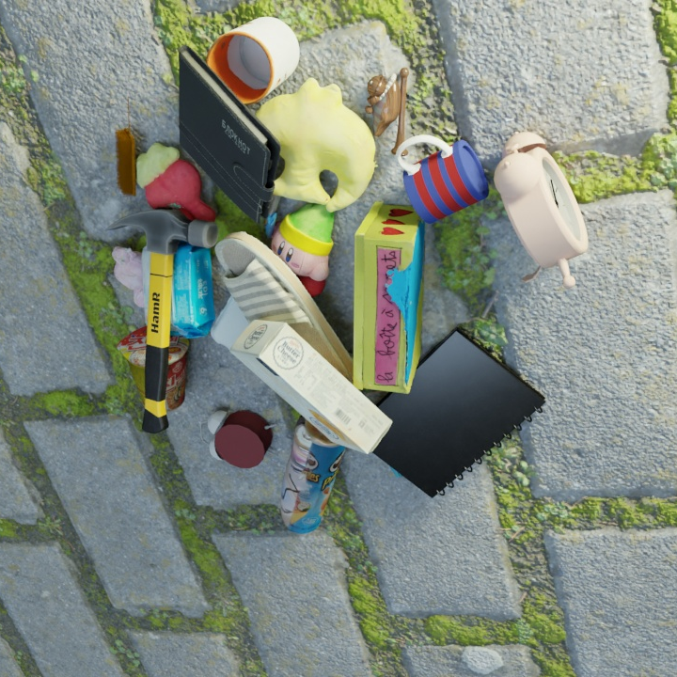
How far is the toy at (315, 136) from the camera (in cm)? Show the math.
Edge pixels: (315, 79), (316, 203)
True span ~ 15.4 cm
Span in the image = sqrt((316 - 315)**2 + (203 - 79)**2) = 124 px
Focal length ~ 860 px
Distance from the camera = focal length * true span / span in the image = 860 * 15.4 / 124 = 106.8 cm
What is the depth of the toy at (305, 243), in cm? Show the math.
Edge pixels: (311, 202), (311, 296)
True span ~ 12.3 cm
Span in the image = 296 - 202 = 94 px
Distance from the camera = focal length * true span / span in the image = 860 * 12.3 / 94 = 112.5 cm
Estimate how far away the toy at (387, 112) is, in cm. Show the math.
Edge pixels: (400, 68), (395, 153)
True span ~ 10.1 cm
Span in the image = sqrt((400 - 395)**2 + (153 - 68)**2) = 85 px
Distance from the camera = focal length * true span / span in the image = 860 * 10.1 / 85 = 102.2 cm
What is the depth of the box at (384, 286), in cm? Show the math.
Edge pixels: (391, 204), (385, 391)
True span ~ 24.0 cm
Span in the image = sqrt((391 - 385)**2 + (391 - 204)**2) = 187 px
Distance from the camera = focal length * true span / span in the image = 860 * 24.0 / 187 = 110.4 cm
